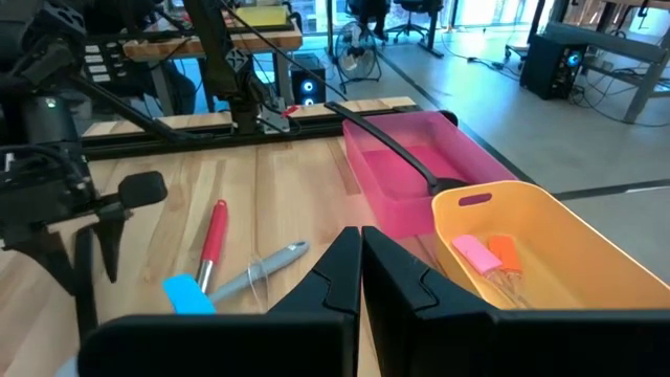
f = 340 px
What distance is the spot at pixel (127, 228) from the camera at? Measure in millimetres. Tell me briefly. The range from the camera to the spot at pixel (127, 228) is 477 mm.
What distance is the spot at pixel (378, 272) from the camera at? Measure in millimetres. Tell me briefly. The range from the camera to the spot at pixel (378, 272) is 83 mm.
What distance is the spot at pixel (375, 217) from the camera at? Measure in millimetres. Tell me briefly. The range from the camera to the spot at pixel (375, 217) is 491 mm.
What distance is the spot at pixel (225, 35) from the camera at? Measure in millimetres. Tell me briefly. The range from the camera to the spot at pixel (225, 35) is 556 mm.
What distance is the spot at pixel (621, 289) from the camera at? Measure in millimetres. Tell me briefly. The range from the camera to the spot at pixel (621, 289) is 317 mm.
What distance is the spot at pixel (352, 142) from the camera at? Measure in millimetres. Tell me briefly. The range from the camera to the spot at pixel (352, 142) is 569 mm.
